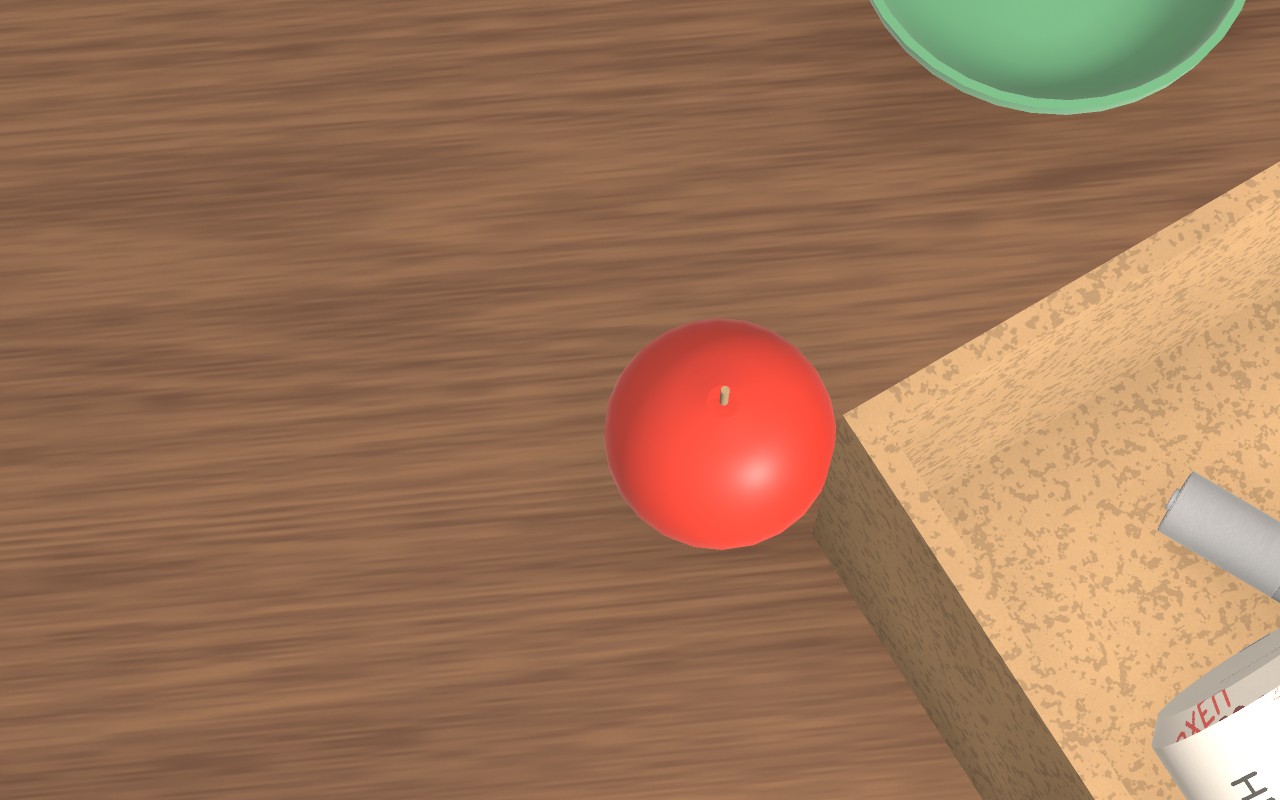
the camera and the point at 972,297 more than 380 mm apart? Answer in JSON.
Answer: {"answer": true}
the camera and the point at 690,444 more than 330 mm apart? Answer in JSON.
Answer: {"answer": true}
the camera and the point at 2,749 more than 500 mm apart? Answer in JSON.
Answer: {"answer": true}
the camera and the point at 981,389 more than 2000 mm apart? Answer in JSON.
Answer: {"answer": false}
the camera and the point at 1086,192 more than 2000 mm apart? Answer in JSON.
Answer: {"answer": false}
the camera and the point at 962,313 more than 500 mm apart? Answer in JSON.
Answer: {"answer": true}
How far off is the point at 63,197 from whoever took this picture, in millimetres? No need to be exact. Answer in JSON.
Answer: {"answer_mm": 872}
